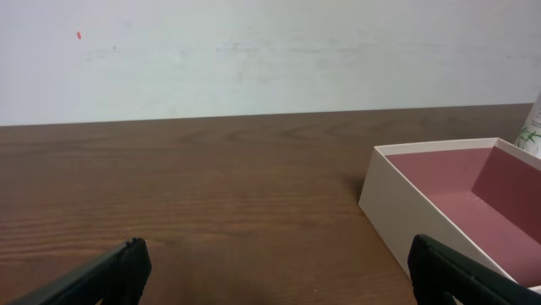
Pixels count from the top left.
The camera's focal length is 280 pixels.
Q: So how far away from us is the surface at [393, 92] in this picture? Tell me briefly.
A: Estimated at 64.1 cm.
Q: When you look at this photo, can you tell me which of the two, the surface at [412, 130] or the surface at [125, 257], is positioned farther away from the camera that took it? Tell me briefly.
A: The surface at [412, 130] is more distant.
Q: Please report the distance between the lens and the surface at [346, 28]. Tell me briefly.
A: Close to 54.4 cm.
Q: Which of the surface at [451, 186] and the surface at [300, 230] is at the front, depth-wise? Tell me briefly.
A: Going with the surface at [300, 230].
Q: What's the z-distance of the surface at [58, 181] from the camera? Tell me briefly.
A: Looks like 38.7 cm.
